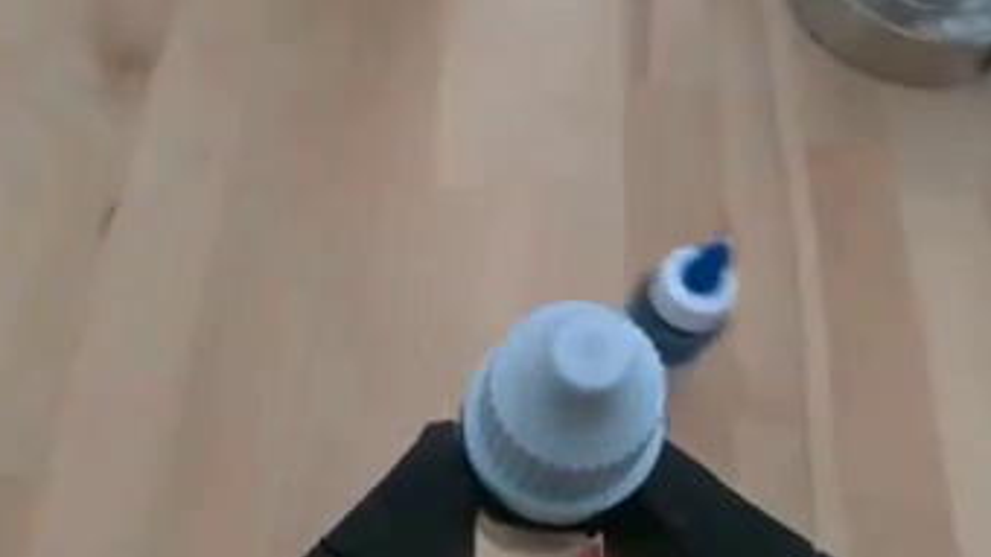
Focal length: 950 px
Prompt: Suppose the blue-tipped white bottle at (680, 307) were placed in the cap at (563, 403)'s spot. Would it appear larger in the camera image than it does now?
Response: yes

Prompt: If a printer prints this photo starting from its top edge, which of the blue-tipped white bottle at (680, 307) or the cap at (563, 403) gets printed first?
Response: the blue-tipped white bottle

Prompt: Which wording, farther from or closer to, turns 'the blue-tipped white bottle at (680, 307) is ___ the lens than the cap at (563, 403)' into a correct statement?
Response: farther from

